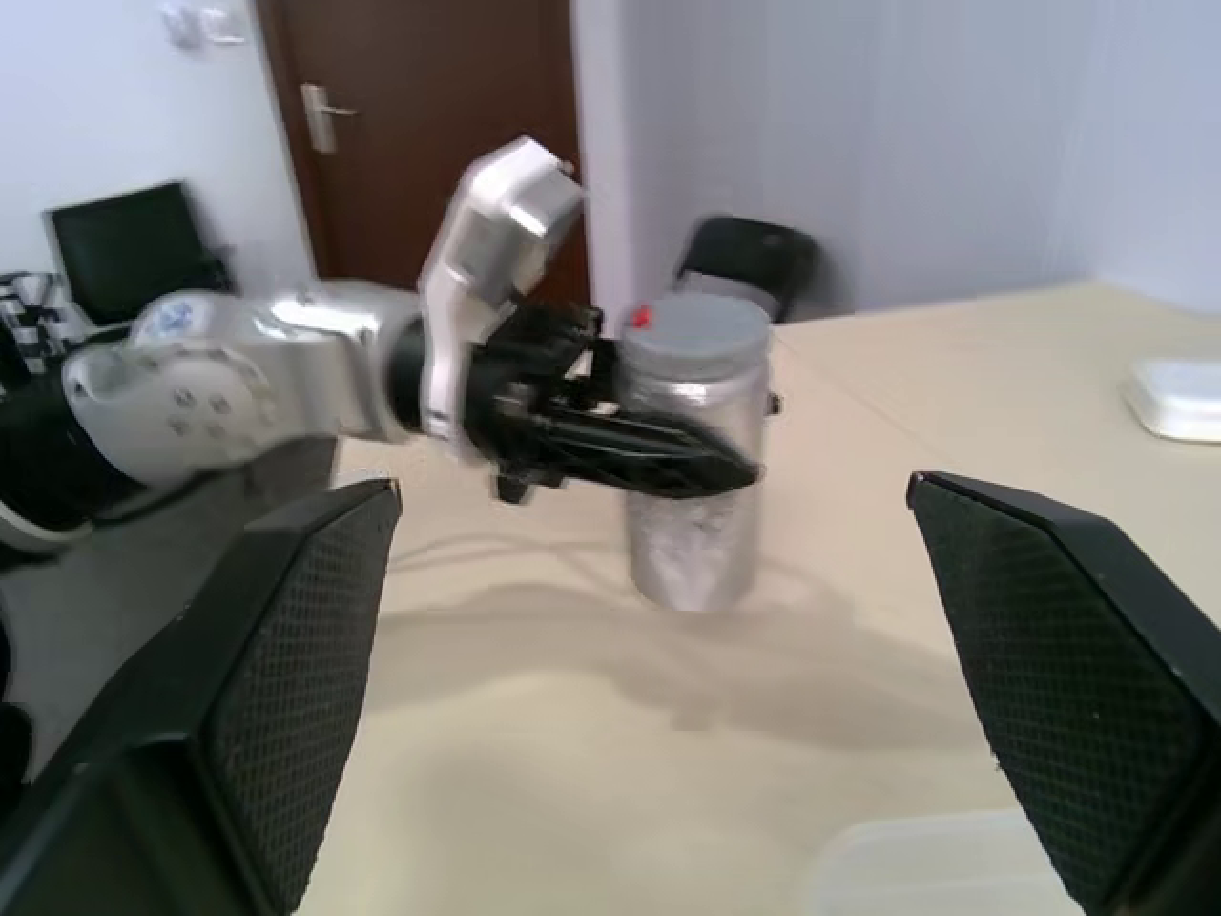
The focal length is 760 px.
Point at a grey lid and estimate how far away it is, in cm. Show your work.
Pixel: (697, 334)
Edges: (620, 336), (769, 336)
Span in the image = 769 - 620 = 149 px
True span ≈ 5.2 cm
Depth = focal length × true span / span in the image = 760 × 5.2 / 149 = 26.5 cm
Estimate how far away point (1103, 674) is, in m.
0.066
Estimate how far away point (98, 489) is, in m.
0.299
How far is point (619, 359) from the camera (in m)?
0.270
